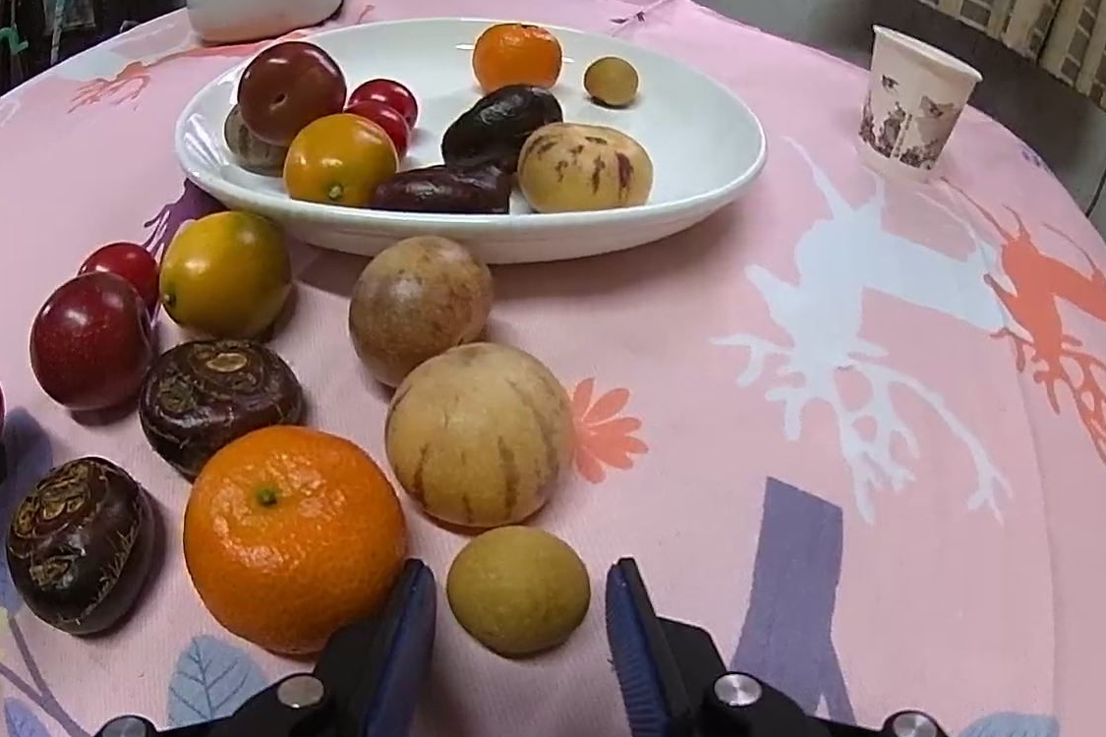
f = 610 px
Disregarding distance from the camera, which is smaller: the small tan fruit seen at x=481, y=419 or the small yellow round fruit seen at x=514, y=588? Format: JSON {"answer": "small yellow round fruit"}
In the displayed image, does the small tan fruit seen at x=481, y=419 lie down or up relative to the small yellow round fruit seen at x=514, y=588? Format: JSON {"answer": "up"}
